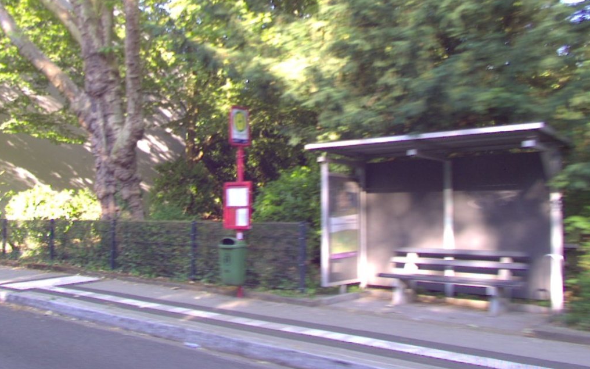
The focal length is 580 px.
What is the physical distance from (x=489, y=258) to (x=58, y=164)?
67.7 feet

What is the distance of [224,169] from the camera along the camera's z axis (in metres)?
29.0

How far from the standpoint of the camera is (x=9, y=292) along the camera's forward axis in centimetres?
985

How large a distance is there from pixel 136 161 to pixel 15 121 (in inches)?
492

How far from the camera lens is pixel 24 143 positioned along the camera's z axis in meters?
23.1

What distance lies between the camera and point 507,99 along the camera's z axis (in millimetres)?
7270

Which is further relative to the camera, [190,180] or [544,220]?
[190,180]

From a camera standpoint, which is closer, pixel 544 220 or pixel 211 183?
pixel 544 220

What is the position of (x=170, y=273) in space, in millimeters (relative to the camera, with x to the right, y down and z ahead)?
(-2431, 1685, 11037)

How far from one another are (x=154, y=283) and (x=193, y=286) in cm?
107

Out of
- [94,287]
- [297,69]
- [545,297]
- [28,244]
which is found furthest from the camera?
[28,244]

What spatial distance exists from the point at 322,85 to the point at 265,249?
2.83 m

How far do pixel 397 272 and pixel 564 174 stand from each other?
265 centimetres

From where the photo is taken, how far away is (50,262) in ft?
42.8

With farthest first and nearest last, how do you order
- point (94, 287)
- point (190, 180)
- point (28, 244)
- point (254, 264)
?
1. point (190, 180)
2. point (28, 244)
3. point (94, 287)
4. point (254, 264)

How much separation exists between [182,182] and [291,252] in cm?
1136

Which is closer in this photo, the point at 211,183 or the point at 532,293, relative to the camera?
the point at 532,293

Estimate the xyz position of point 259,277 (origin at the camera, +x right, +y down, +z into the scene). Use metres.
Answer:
(-0.63, 1.57, 10.05)

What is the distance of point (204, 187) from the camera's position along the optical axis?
2002 cm

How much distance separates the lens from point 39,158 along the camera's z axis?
23685 millimetres

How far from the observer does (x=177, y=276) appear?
1075 centimetres

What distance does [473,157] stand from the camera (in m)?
8.92

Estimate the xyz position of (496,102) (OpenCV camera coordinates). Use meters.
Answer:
(2.47, -0.98, 7.50)
